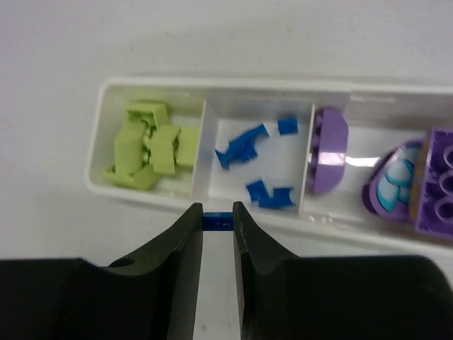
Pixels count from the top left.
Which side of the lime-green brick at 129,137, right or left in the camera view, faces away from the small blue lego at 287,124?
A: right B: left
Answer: B: left
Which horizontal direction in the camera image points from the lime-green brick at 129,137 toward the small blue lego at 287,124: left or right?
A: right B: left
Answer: A: right
